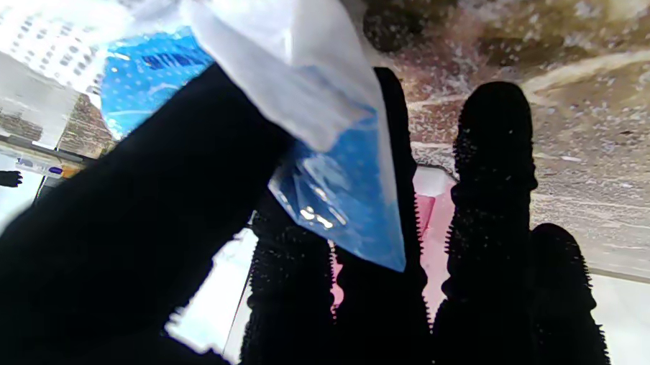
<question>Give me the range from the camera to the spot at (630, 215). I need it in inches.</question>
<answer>Roughly 6.8in</answer>
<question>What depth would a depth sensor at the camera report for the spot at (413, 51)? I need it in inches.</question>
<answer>Roughly 3.7in</answer>
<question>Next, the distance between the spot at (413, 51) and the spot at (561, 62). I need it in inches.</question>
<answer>Roughly 1.3in</answer>
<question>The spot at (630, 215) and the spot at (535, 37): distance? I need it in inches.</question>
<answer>Roughly 5.9in</answer>
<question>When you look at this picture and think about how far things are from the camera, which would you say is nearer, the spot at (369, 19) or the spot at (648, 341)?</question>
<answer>The spot at (369, 19)</answer>
